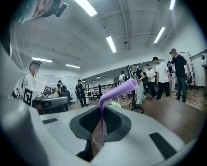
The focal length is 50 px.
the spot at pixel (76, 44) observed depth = 2.32 meters
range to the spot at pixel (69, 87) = 3.83 meters
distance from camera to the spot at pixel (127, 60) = 3.34 meters
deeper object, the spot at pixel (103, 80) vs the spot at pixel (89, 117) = the spot at pixel (103, 80)
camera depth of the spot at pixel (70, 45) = 2.21 meters
